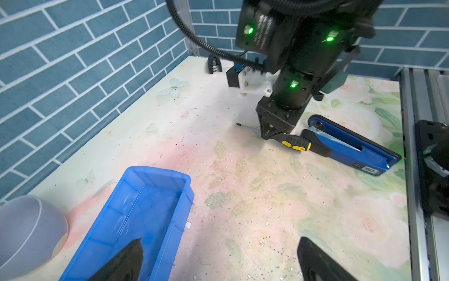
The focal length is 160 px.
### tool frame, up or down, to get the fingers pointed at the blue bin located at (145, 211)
down

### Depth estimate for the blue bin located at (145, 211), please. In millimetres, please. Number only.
305

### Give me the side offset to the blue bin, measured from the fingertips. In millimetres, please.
141 to the left

